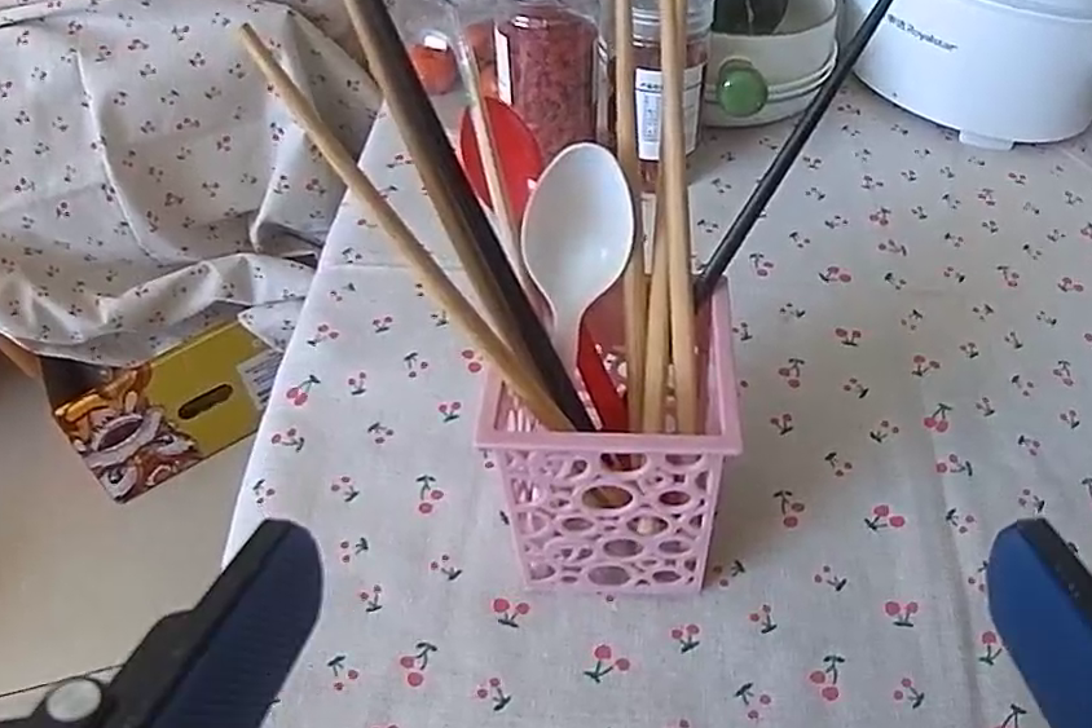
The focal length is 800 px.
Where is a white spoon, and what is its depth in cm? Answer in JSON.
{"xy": [581, 206], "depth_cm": 25.7}
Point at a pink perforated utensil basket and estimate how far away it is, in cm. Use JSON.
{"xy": [603, 510], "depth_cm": 25.0}
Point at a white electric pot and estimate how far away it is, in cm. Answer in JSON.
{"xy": [1005, 38], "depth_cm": 46.3}
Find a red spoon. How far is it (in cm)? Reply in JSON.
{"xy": [516, 148], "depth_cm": 26.0}
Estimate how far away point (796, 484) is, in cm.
33.1
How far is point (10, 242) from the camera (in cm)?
48.7
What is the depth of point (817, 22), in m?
0.522
